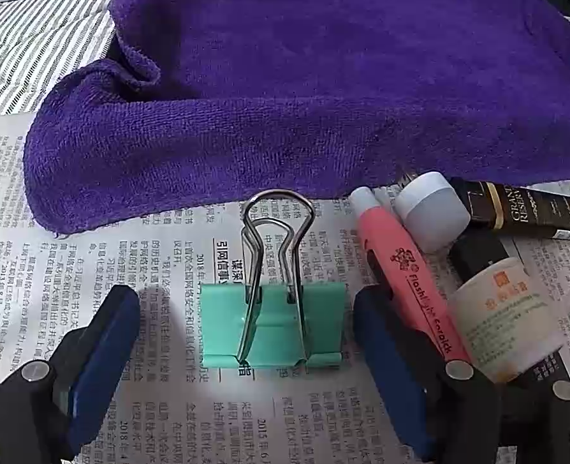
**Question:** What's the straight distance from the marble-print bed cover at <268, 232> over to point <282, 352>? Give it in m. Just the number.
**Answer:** can't see any marble-print bed cover

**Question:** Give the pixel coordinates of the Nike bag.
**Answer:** not in frame

**Question:** Work out how far the green binder clip at <273, 333> is from the camera's viewpoint. Give it in m. Just the number.
**Answer:** 0.109

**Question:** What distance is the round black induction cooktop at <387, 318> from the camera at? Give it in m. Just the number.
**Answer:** round black induction cooktop not visible

**Question:** Depth order question: does point <291, 437> come after point <32, 80> going away from the camera?
**Answer:** no

**Question:** Who's farther from the camera here, point <160, 273> or point <57, 418>?
**Answer:** point <160, 273>

